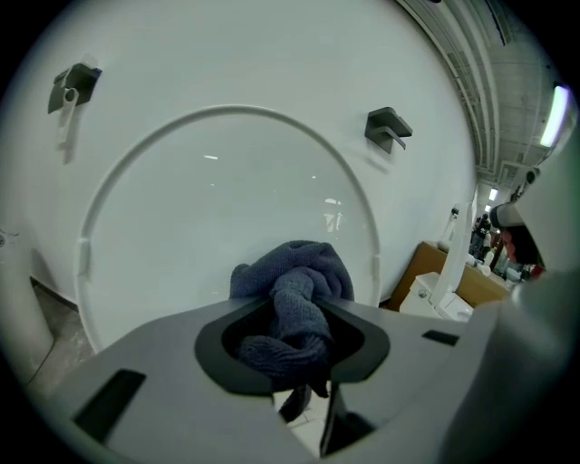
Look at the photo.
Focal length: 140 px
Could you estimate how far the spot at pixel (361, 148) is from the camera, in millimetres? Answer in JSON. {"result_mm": 406}
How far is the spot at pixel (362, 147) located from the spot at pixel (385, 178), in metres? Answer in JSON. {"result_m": 0.182}
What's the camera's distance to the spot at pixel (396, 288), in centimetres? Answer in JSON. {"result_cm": 94.9}
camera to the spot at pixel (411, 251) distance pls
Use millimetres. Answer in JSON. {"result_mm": 819}
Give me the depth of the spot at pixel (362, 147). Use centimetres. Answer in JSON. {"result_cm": 40.7}
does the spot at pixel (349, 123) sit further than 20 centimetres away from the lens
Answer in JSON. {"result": true}
